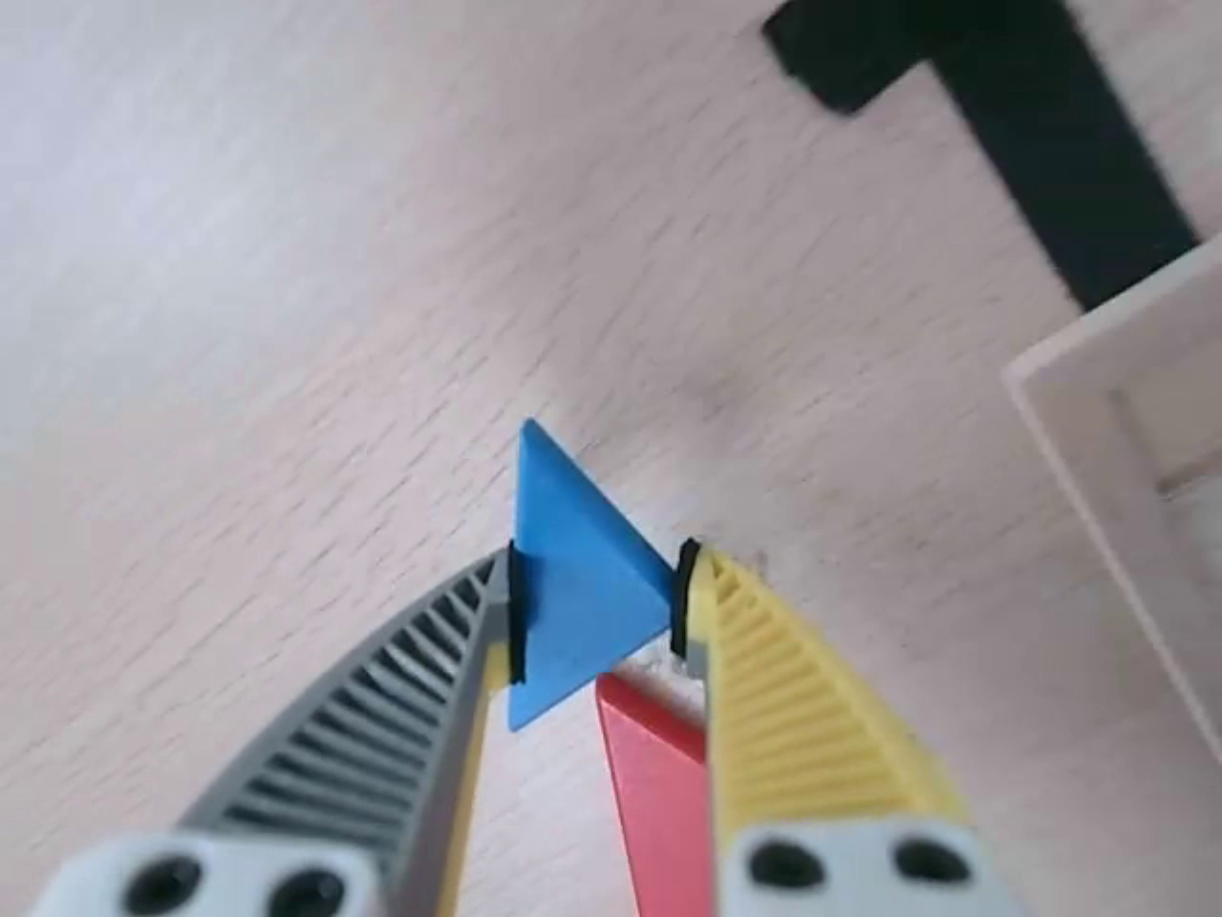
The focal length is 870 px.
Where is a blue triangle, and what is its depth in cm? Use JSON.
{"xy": [573, 554], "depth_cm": 12.2}
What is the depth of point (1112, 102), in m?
0.12
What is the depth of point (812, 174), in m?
0.13
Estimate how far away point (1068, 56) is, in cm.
12.1
